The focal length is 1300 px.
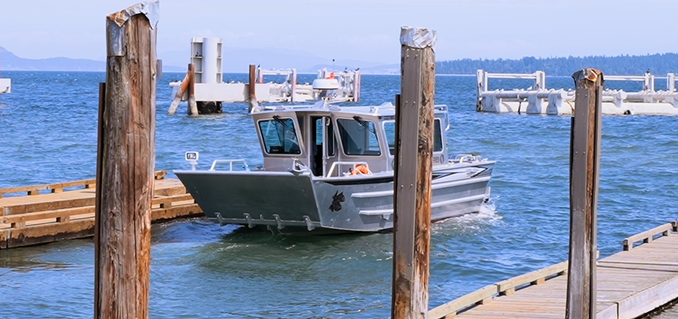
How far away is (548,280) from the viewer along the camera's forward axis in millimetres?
14988

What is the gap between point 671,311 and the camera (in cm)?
1485

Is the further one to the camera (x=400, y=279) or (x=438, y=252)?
(x=438, y=252)

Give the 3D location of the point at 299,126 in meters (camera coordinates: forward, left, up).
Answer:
(21.40, 0.65, 0.54)

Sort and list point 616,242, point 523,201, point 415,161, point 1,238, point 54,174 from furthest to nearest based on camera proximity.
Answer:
1. point 54,174
2. point 523,201
3. point 616,242
4. point 1,238
5. point 415,161

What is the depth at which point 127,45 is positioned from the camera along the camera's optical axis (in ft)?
20.4

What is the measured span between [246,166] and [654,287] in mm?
8207

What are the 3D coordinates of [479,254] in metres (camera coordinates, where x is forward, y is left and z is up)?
(20.61, -2.22, -1.50)

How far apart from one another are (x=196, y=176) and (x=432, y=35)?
1340 cm

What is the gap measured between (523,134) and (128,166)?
51068mm

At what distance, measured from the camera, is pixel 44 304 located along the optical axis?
1513cm

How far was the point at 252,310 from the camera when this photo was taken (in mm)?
15426

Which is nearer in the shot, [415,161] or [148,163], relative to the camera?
[148,163]

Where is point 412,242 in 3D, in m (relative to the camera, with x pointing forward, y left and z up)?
(8.32, -0.47, -0.53)

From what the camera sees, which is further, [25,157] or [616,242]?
[25,157]

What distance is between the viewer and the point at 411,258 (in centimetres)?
831

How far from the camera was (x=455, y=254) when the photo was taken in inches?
806

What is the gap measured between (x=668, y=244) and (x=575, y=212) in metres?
7.82

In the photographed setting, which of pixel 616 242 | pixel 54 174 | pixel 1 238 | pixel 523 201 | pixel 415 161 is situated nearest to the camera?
pixel 415 161

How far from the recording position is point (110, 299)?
249 inches

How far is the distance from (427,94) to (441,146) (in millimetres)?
15684

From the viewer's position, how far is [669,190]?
1318 inches

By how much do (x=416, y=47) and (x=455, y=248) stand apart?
42.9 ft
